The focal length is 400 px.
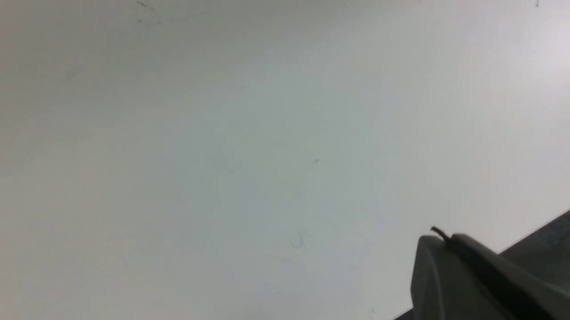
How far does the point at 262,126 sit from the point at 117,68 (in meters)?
0.12

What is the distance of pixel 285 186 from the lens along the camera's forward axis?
318 millimetres

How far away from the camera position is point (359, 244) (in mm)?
325

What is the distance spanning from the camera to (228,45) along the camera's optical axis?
316 mm

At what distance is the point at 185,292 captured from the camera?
0.30 metres

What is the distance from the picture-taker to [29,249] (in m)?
0.29

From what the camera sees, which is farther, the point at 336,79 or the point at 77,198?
the point at 336,79

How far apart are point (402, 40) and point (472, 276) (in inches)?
11.24

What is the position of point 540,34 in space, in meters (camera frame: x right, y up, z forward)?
(0.226, 0.116, 0.359)

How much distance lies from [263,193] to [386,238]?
4.21 inches

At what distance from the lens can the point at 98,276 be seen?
29.4 cm

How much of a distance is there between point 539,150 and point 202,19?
0.31 meters

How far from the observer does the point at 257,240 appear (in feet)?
1.02

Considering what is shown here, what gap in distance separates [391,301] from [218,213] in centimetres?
15.7

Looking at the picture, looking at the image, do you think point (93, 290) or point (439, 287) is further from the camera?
point (93, 290)

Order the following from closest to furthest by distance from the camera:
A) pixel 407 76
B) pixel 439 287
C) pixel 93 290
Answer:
pixel 439 287 → pixel 93 290 → pixel 407 76

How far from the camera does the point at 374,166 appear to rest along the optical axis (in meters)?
0.33

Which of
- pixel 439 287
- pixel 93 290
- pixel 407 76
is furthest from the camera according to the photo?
pixel 407 76

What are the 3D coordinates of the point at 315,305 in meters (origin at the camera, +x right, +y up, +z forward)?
(0.022, -0.111, 0.317)

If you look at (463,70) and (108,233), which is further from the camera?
(463,70)

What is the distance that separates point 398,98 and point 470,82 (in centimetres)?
6.7

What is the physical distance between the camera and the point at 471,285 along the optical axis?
0.09 meters

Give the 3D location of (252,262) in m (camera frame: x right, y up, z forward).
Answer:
(-0.027, -0.076, 0.311)
